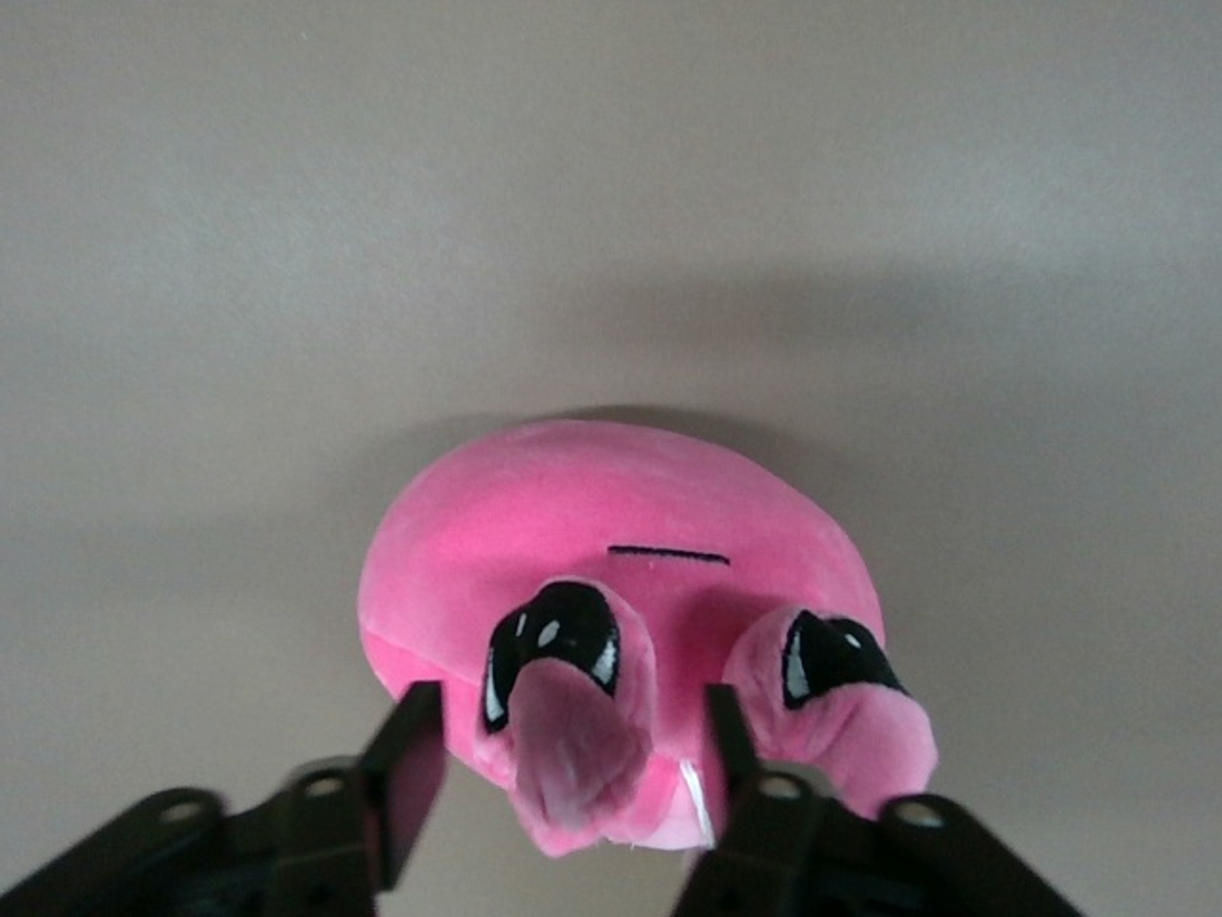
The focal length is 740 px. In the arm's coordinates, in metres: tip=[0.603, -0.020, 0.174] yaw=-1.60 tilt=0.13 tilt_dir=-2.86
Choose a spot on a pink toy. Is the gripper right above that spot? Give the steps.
Pink toy: pixel (690, 574)
Going straight down, the gripper lands at: (570, 746)
Gap right in the picture ~ 0.032 m
Gap up in the picture ~ 0.023 m
Picture right, in the arm's axes = (cos(yaw), sin(yaw)) = (cos(-1.60), sin(-1.60)) = (-0.029, -1.000)
Picture up, in the arm's axes = (-sin(yaw), cos(yaw)) = (1.000, -0.029)
Move = gap right * picture right + gap up * picture up = 0.032 * (-0.029, -1.000) + 0.023 * (1.000, -0.029) = (0.022, -0.033) m
Target = tip + move = (0.603, -0.020) + (0.022, -0.033) = (0.625, -0.053) m
Length of the move = sqrt(0.022**2 + (-0.033)**2) = 0.040 m
Lined up (within 0.02 m)? 0.040 >= 0.02, so no
